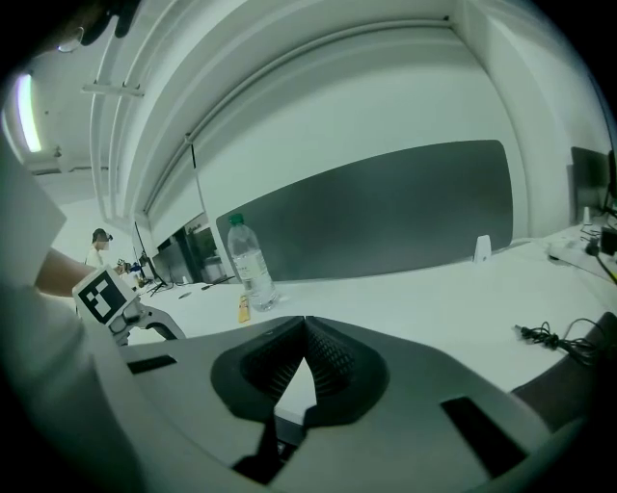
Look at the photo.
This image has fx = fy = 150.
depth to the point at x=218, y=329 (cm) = 26.0
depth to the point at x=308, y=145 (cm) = 53.2
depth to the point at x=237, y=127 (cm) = 62.3
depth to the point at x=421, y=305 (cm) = 18.2
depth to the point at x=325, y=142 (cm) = 50.7
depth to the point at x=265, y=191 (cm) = 65.9
